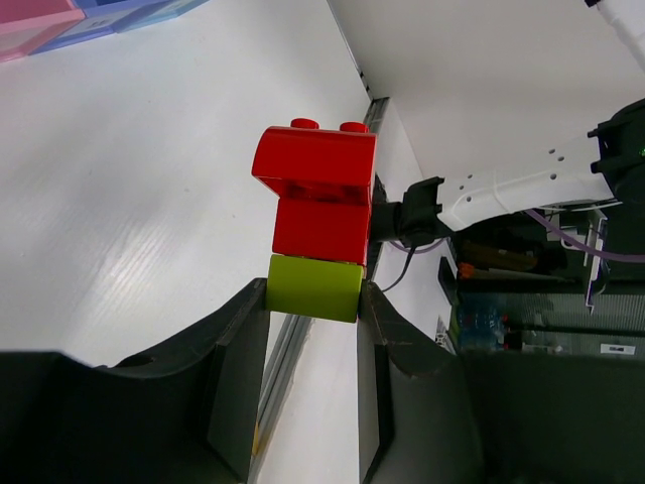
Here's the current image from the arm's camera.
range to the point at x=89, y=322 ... 28.2 cm.
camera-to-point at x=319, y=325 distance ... 53.0 cm.
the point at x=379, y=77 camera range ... 75.3 cm.
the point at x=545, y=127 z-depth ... 73.4 cm.
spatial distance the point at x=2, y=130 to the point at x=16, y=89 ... 3.0 cm.
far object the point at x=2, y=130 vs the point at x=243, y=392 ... The point at x=2, y=130.
